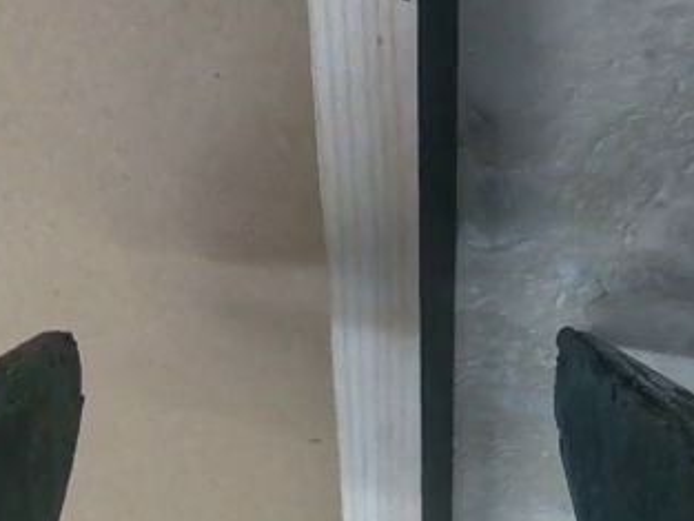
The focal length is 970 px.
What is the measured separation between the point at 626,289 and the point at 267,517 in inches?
3.90

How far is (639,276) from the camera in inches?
5.86

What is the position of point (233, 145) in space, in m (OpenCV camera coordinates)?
(-0.019, -0.019, 0.160)

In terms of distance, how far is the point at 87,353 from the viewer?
7.94 inches

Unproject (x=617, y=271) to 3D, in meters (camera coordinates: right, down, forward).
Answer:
(0.041, 0.002, 0.150)

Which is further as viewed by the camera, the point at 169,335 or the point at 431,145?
the point at 169,335

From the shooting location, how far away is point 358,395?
0.529ft

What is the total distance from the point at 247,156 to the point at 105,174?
3.0 centimetres

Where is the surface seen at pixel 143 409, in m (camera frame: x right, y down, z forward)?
(-0.043, 0.031, 0.206)

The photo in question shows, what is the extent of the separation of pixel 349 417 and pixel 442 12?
0.234 ft

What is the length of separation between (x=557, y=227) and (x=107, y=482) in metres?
0.128

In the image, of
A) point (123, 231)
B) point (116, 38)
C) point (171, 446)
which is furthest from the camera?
point (171, 446)

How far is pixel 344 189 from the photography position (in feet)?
0.455

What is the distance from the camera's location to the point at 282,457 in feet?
0.652

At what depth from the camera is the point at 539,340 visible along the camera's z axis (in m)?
0.162

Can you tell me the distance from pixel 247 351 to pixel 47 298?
1.75 inches

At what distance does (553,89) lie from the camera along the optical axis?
0.450ft

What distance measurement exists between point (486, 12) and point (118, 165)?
0.073 metres

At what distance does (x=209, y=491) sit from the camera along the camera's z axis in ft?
0.699

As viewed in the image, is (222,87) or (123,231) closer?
(222,87)

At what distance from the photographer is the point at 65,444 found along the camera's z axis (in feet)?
0.459

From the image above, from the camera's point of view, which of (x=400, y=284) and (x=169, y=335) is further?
(x=169, y=335)

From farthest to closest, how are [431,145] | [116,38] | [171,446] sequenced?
[171,446] > [116,38] > [431,145]
